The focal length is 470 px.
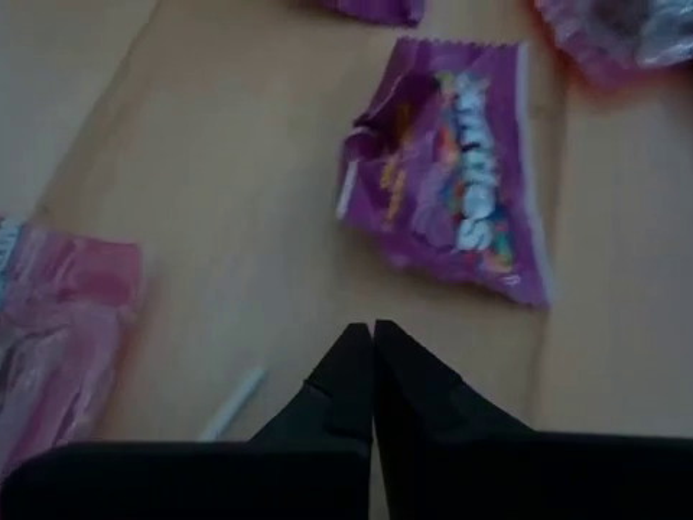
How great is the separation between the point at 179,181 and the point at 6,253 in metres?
0.045

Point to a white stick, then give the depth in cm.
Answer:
[227,405], 10.5 cm

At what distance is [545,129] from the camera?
0.496ft

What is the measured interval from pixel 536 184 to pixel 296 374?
9.0cm

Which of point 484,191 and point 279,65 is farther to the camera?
point 279,65

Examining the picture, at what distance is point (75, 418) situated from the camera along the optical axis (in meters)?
0.098

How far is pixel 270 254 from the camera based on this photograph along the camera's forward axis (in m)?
0.120

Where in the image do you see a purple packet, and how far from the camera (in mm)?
(448, 174), 117 mm

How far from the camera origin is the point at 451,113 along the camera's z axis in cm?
12.2

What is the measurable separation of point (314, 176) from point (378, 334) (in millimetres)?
53

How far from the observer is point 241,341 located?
111mm

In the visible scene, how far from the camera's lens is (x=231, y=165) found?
0.128 metres

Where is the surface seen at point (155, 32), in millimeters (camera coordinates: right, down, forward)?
(-59, -70, 141)

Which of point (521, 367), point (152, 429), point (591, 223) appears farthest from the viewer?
point (591, 223)

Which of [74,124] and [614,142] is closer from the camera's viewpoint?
[74,124]

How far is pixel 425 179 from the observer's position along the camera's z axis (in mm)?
115

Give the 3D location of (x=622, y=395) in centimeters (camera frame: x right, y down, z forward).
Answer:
(7.0, 3.4, 12.3)

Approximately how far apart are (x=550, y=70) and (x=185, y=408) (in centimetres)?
15.4

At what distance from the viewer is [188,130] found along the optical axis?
13.0 centimetres
